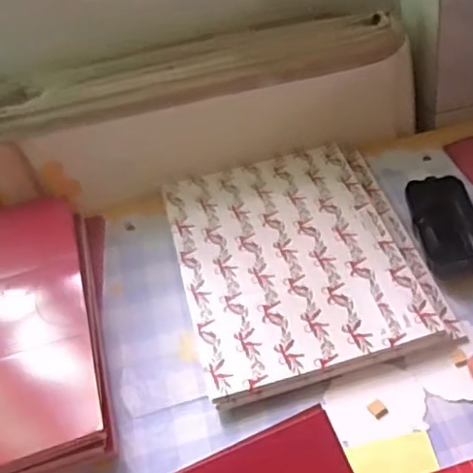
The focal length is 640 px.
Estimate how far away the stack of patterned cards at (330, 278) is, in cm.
54.1
